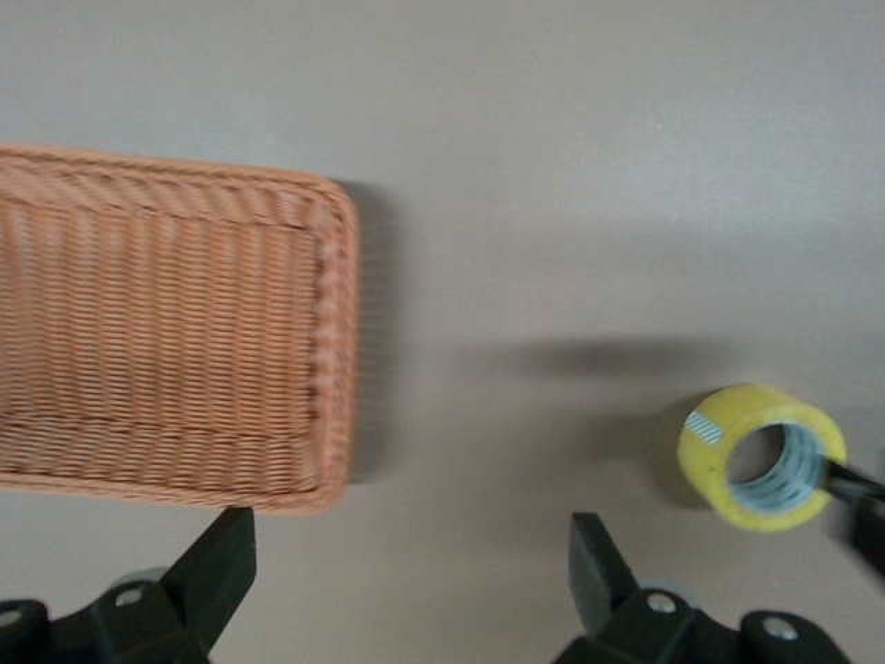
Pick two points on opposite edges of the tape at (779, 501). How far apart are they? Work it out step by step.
Actual size ≈ 10.9 cm
Edges: (728, 519), (788, 396)
Apparent size = √((788 - 728)² + (519 - 396)²) = 137 px
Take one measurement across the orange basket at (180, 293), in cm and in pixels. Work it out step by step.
Actual size ≈ 24.6 cm
Edges: (161, 500), (185, 162)
Apparent size = √((185 - 161)² + (500 - 162)²) = 339 px
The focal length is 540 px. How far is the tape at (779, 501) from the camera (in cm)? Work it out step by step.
Depth = focal length · actual size / apparent size = 540 · 10.9 / 137 = 43.0 cm
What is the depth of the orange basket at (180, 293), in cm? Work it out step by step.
Depth = focal length · actual size / apparent size = 540 · 24.6 / 339 = 39.2 cm
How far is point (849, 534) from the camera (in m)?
0.350
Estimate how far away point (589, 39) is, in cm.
38.8
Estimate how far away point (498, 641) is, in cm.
49.8
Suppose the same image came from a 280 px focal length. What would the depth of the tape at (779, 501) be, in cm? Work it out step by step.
Depth = focal length · actual size / apparent size = 280 · 10.9 / 137 = 22.3 cm
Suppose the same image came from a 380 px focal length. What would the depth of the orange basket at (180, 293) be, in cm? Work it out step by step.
Depth = focal length · actual size / apparent size = 380 · 24.6 / 339 = 27.6 cm
